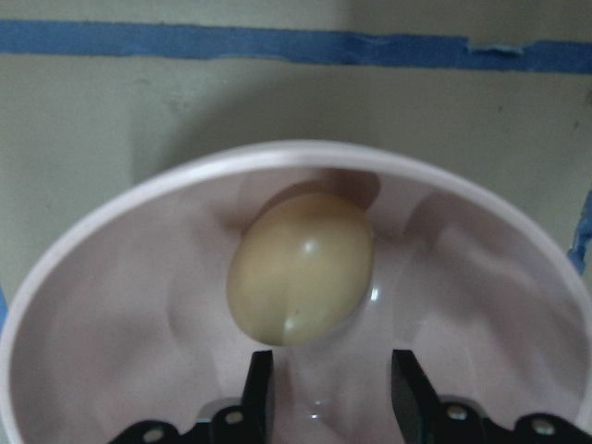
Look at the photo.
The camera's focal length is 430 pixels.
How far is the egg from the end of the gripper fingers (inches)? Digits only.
2.0
